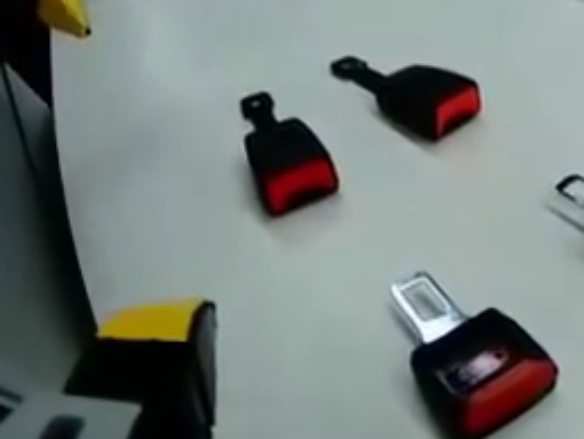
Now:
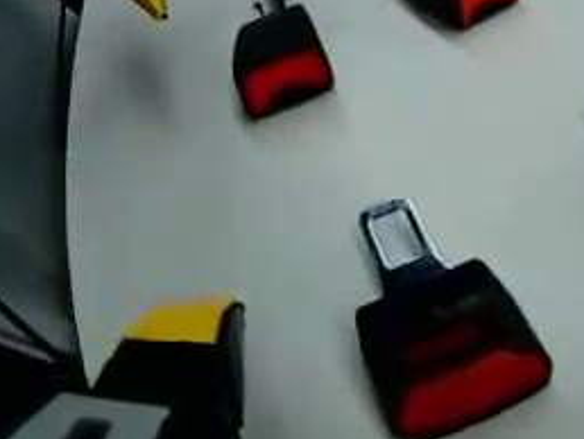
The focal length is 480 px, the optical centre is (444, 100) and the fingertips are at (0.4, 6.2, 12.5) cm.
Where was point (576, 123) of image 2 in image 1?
[538, 209]
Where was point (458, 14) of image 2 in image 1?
[433, 128]
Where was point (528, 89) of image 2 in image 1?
[497, 186]
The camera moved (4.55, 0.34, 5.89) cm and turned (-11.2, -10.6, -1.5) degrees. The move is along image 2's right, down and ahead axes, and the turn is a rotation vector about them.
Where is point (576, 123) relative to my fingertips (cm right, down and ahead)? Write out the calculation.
Same point in image 1: (538, 209)
Lens distortion: small
Corrected for the turn = (538, 209) rotated by (11.2, 10.6, 1.5) degrees = (629, 120)
Shift in x = 629 − 576 = 53 px
Pixels from centre = 629 − 444 = 185 px
Depth = (focal length × move right − pixels from centre × move ahead) ÷ shift = (480 × 4.55 − 185 × 5.89) ÷ 53 = (2184 − 1089.65) ÷ 53 = 1094.35 ÷ 53 = 20.6 cm
Right of the camera = (x − centre x) × depth ÷ focal length = (576 − 444) × 20.6 ÷ 480 = 5.7 cm
Down from the camera = (y − centre y) × depth ÷ focal length = (123 − 100) × 20.6 ÷ 480 = 1.0 cm
Offset = (right, down, depth) − fingertips = (5.7, 1.0, 20.6) − (0.4, 6.2, 12.5) = (5.3, -5.2, 8.1) cm
If I closed now, would that point be between the fingertips? no
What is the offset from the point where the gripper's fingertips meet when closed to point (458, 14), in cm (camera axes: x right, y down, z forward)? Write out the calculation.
Same point in image 1: (433, 128)
Lens distortion: small
Corrected for the turn = (433, 128) rotated by (11.2, 10.6, 1.5) degrees = (524, 34)
Shift in x = 524 − 458 = 66 px
Pixels from centre = 524 − 444 = 80 px
Depth = (focal length × move right − pixels from centre × move ahead) ÷ shift = (480 × 4.55 − 80 × 5.89) ÷ 66 = (2184 − 471.2) ÷ 66 = 1712.8 ÷ 66 = 26.0 cm
Right of the camera = (x − centre x) × depth ÷ focal length = (458 − 444) × 26.0 ÷ 480 = 0.8 cm
Down from the camera = (y − centre y) × depth ÷ focal length = (14 − 100) × 26.0 ÷ 480 = -4.7 cm
Offset = (right, down, depth) − fingertips = (0.8, -4.7, 26.0) − (0.4, 6.2, 12.5) = (0.4, -10.9, 13.5) cm
If I closed now, would that point be between the fingertips? no
